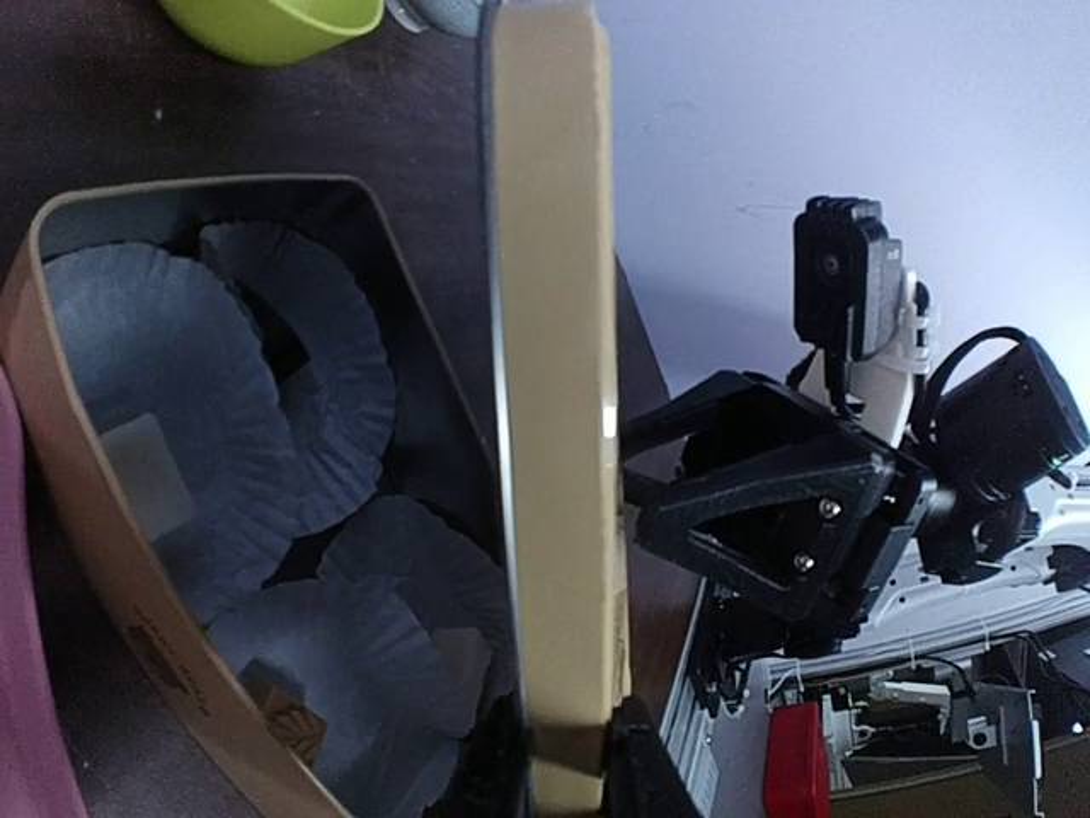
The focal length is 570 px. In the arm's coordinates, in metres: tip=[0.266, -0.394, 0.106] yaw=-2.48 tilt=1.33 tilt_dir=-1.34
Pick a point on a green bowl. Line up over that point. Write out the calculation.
Green bowl: at (256, 33)
Spot straight below the gripper: (295, 721)
Offset right in the picture ≈ -0.118 m
Offset up in the picture ≈ 0.183 m
Picture right, in the arm's axes = (cos(yaw), sin(yaw)) = (cos(-2.48), sin(-2.48)) = (-0.789, -0.614)
Picture up, in the arm's axes = (-sin(yaw), cos(yaw)) = (0.614, -0.789)
Move = offset right × picture right + offset up × picture up = -0.118 × (-0.789, -0.614) + 0.183 × (0.614, -0.789) = (0.205, -0.072) m
Target = tip + move = (0.266, -0.394) + (0.205, -0.072) = (0.471, -0.466) m
Length of the move = √(0.205² + (-0.072)²) = 0.217 m
Already lined up (within 0.02 m)? 0.217 ≥ 0.02, so no
